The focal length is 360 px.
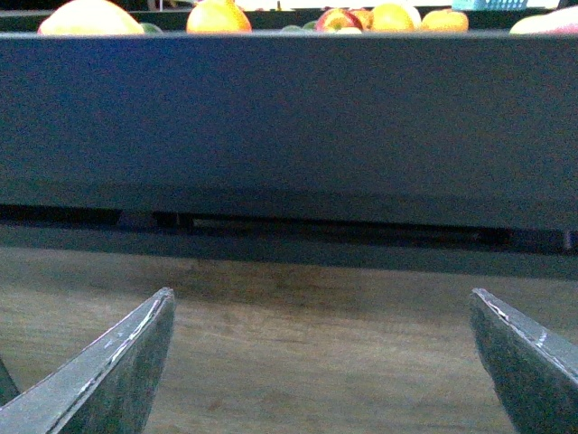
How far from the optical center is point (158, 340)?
0.09 metres

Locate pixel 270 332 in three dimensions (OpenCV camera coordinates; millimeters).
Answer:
(-16, 93, 303)

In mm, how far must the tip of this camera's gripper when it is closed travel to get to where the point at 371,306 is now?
202

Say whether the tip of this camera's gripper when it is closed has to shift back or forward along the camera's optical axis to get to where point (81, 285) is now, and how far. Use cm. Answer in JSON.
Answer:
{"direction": "forward", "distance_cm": 20.4}

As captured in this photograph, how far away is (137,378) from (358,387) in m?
0.27

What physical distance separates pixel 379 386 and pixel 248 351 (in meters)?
0.12

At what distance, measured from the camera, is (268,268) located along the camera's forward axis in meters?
0.29

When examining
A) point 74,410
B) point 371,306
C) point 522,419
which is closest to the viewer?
point 74,410

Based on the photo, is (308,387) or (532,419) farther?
(308,387)

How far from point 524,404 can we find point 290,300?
0.22m

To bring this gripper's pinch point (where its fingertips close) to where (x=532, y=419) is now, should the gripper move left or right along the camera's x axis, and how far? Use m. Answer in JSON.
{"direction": "right", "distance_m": 0.045}

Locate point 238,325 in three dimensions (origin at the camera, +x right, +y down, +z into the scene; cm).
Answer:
(-4.3, 8.8, 30.5)

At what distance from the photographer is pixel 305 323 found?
30.1cm

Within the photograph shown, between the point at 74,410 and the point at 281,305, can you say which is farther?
the point at 281,305

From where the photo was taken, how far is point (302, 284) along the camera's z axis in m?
0.29

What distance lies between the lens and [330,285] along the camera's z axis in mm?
289

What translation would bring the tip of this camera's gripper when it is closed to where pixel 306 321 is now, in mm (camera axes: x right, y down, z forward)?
(7, 61, 200)

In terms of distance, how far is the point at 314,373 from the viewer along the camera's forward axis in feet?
1.02

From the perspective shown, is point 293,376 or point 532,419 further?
point 293,376

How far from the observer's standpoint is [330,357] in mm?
305

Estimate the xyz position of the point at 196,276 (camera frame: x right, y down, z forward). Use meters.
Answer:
(-0.076, 0.045, 0.296)

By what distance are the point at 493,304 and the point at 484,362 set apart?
0.054 ft

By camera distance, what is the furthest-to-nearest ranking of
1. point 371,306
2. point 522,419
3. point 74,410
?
point 371,306, point 522,419, point 74,410

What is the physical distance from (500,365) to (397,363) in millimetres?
230

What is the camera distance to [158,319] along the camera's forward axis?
8.9 cm

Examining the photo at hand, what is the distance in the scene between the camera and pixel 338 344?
0.30 metres

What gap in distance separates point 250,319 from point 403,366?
133mm
